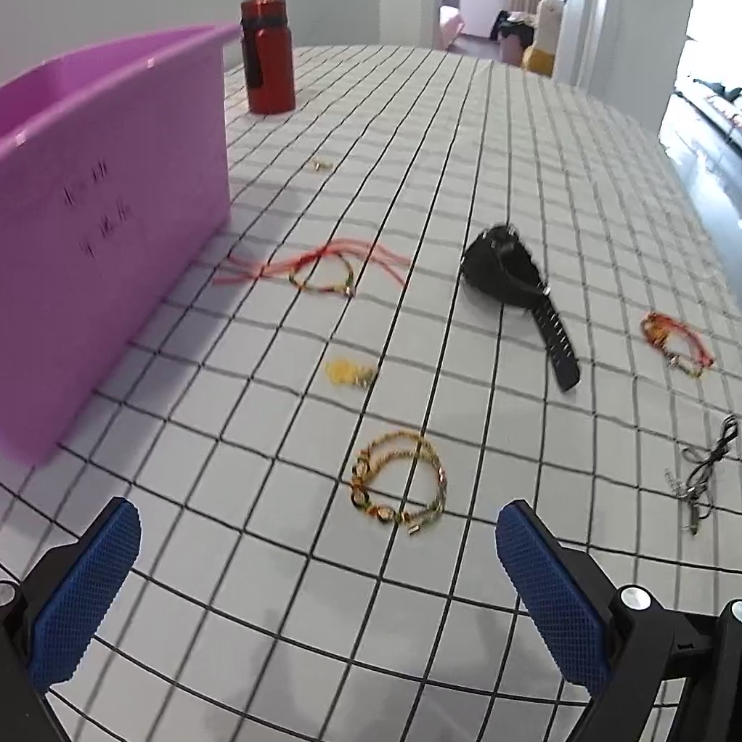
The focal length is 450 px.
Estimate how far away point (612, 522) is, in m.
0.222
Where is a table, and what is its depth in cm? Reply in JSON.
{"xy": [499, 132], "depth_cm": 53.4}
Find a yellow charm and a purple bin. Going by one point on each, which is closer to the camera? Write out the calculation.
Yellow charm: at (349, 370), depth: about 29.3 cm
Purple bin: at (29, 241), depth: about 18.3 cm
Comparison: 18.3 < 29.3
Answer: purple bin
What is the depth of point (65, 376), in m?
0.250
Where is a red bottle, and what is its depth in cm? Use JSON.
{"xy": [267, 54], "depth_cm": 49.5}
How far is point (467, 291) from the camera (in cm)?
33.6
